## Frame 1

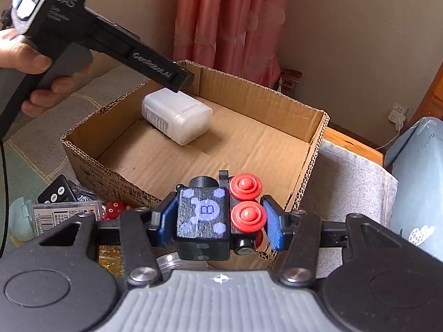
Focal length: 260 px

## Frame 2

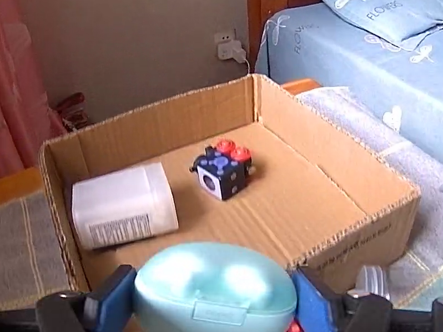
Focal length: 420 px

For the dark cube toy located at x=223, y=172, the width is 5 cm.
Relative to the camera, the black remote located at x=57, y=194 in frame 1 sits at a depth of 27 cm.
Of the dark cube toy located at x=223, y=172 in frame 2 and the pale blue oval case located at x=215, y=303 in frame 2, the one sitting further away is the dark cube toy.
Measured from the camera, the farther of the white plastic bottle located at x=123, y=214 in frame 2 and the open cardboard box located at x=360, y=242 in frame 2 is the white plastic bottle.
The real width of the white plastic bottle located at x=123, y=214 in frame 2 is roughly 8 cm.
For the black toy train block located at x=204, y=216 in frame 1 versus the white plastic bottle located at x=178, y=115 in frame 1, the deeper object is the white plastic bottle.
